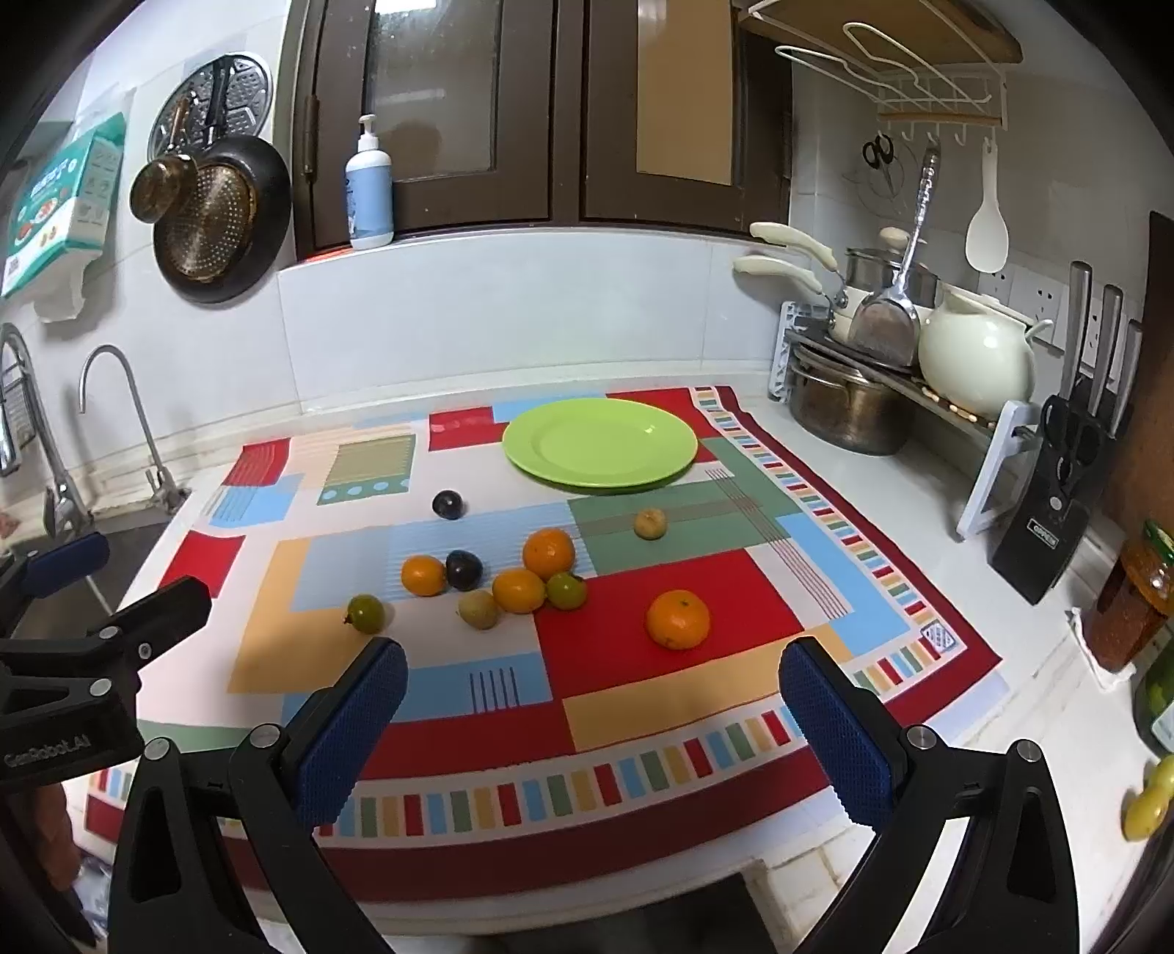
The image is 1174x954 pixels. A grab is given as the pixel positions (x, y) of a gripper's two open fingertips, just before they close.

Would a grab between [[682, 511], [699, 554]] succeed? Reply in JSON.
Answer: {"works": false, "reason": "misses"}

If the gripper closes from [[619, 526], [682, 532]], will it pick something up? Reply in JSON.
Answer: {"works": true}

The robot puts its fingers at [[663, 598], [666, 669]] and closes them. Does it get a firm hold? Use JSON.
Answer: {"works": true}

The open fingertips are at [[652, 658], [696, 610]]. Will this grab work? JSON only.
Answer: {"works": true}

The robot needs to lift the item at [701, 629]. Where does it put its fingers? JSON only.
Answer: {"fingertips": [[632, 608], [720, 659]]}

